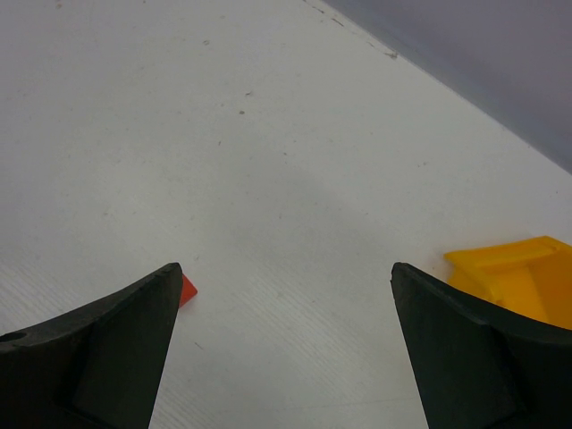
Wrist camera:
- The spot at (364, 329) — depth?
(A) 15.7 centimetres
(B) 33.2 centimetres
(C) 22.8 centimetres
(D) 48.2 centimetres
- B
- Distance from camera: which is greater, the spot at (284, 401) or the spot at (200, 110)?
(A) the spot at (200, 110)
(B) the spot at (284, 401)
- A
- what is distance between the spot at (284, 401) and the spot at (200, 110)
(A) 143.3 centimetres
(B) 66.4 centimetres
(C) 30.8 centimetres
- C
